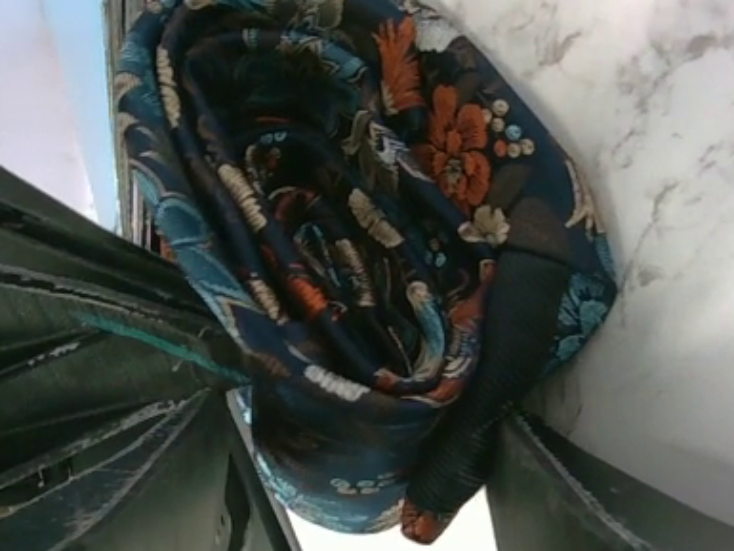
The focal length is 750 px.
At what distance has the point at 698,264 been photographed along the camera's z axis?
10.4 centimetres

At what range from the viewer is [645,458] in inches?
4.61

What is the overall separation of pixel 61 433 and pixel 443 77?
0.107 m

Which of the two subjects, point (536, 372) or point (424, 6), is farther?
point (424, 6)

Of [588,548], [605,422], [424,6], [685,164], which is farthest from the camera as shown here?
[424,6]

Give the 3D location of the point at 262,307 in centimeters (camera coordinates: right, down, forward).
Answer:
(-1.7, 0.5, 11.8)

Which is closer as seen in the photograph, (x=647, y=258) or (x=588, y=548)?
(x=588, y=548)

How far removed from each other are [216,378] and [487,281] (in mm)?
63

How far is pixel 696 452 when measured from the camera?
4.26 inches

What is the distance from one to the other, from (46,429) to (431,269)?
88 millimetres

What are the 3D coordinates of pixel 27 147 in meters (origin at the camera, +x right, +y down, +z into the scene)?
(-0.283, -0.106, 0.621)

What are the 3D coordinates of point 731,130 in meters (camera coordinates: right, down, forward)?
(0.047, -0.019, 0.097)

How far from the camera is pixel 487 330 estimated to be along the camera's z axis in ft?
0.405

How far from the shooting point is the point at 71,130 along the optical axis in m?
0.629

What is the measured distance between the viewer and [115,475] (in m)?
0.098

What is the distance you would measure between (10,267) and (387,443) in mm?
75

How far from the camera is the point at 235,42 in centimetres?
15.4

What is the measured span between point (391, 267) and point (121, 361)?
5.8cm

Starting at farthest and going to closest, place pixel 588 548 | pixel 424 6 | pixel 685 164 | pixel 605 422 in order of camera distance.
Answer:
pixel 424 6 → pixel 605 422 → pixel 685 164 → pixel 588 548

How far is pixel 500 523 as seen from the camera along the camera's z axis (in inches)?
5.15

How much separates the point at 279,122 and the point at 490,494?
89 millimetres

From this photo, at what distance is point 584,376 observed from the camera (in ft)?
0.418

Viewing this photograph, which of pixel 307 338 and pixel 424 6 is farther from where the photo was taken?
pixel 424 6
